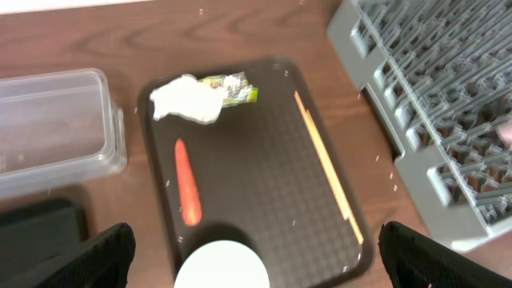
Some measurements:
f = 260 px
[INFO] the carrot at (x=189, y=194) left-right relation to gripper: Left
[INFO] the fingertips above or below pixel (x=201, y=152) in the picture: Below
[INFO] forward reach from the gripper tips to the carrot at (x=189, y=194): 237 mm
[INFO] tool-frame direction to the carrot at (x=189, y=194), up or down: Down
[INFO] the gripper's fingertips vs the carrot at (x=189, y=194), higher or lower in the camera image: Lower
